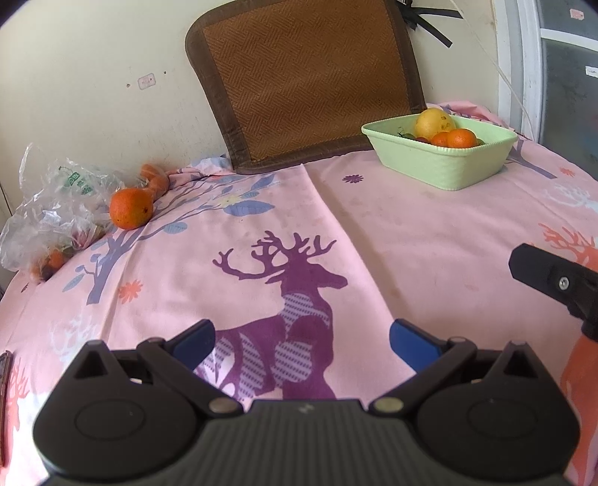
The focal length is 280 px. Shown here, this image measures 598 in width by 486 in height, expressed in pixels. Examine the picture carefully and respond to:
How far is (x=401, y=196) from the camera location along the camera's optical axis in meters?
0.279

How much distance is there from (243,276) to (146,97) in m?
0.430

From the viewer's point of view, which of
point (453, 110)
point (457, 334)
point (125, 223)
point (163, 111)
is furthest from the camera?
point (453, 110)

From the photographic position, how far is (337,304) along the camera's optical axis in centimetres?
18.9

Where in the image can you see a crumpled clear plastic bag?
(52, 210)

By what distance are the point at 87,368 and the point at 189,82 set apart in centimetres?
50.4

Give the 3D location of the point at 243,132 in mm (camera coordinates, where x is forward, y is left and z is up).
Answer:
(469, 114, 229)

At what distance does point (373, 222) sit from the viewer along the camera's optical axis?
10.01 inches

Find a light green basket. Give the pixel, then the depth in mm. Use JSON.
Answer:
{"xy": [444, 165], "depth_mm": 252}

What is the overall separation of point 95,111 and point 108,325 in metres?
0.450

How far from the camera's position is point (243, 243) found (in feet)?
0.876

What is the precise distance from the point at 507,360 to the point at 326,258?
6.63 inches

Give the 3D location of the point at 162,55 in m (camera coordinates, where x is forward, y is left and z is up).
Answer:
(0.351, 0.257, 0.361)

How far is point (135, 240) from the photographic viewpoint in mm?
330

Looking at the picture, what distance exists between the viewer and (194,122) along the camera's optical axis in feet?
1.471

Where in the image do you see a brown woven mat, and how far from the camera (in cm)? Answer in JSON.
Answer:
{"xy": [309, 79], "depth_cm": 41.7}

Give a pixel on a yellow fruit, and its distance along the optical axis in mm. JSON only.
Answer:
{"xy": [435, 123], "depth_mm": 334}

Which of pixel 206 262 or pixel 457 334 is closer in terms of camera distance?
pixel 457 334

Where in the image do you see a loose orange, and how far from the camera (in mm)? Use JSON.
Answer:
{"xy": [130, 208], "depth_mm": 336}

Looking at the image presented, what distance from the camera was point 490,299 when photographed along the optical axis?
0.164 m

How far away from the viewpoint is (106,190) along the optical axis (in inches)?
14.21

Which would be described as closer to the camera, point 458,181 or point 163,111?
point 458,181
